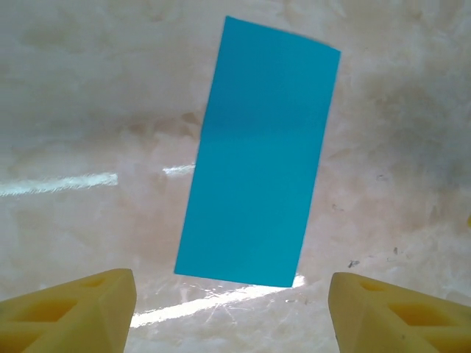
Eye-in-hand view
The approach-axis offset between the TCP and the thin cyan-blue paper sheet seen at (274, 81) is 16.3 centimeters.
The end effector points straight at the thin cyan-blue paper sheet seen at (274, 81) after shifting 3.1 centimeters to the right and 4.2 centimeters up.
